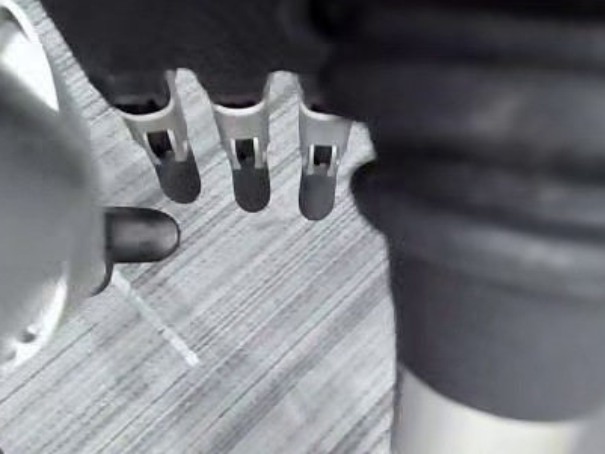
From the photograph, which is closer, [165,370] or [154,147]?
[154,147]

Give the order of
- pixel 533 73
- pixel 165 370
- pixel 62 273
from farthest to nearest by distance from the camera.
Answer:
pixel 165 370, pixel 62 273, pixel 533 73

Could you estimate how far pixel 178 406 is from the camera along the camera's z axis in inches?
21.88

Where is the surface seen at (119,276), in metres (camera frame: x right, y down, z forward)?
(-0.228, 0.063, 0.560)

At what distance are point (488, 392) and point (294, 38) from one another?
59 mm

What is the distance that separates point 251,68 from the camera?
0.09 metres

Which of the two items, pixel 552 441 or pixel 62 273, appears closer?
pixel 552 441

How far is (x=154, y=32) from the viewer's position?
0.08 meters

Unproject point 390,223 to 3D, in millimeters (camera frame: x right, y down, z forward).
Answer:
(11, 0, 61)

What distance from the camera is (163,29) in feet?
0.27

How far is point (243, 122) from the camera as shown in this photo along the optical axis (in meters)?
0.15

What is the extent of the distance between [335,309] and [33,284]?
52.2cm

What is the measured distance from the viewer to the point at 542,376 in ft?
0.20

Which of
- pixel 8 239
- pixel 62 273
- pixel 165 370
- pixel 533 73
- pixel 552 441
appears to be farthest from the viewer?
pixel 165 370

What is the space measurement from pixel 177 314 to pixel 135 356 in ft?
0.24

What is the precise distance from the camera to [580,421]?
0.07 meters

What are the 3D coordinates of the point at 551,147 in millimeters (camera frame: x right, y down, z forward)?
(26, -8, 48)

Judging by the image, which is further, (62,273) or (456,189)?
(62,273)

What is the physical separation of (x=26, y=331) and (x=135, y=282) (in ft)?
1.38

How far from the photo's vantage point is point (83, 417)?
0.52 metres

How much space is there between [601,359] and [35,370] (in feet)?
1.96

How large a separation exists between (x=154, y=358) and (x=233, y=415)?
127mm

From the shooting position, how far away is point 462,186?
5.4cm
